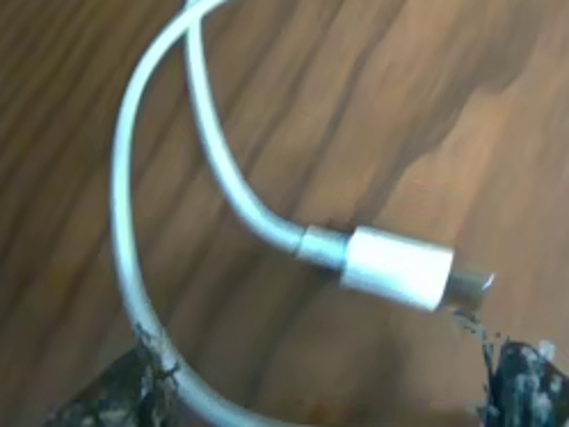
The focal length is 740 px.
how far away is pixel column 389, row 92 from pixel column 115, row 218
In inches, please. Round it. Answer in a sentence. The distance is about 2 inches.
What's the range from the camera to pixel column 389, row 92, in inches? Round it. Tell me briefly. Somewhere near 6 inches.
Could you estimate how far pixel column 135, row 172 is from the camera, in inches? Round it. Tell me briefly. Depth: 5 inches.
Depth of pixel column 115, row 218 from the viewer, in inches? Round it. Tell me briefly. Looks like 5 inches.
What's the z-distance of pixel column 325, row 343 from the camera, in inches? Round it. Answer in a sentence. I'd estimate 5 inches.
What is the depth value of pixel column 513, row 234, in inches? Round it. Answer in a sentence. Pixel column 513, row 234 sits about 5 inches away.
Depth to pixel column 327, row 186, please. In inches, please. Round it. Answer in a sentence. It's 5 inches away.
